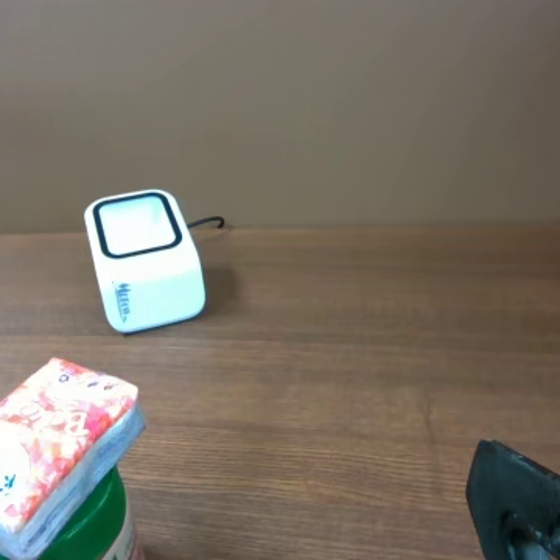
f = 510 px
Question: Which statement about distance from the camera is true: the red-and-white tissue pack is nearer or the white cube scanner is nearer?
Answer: the red-and-white tissue pack is nearer

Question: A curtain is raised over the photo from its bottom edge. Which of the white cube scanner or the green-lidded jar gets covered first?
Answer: the green-lidded jar

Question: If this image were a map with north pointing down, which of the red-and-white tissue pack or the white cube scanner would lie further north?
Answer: the red-and-white tissue pack

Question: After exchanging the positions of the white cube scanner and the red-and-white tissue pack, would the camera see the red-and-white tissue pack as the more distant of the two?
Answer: yes

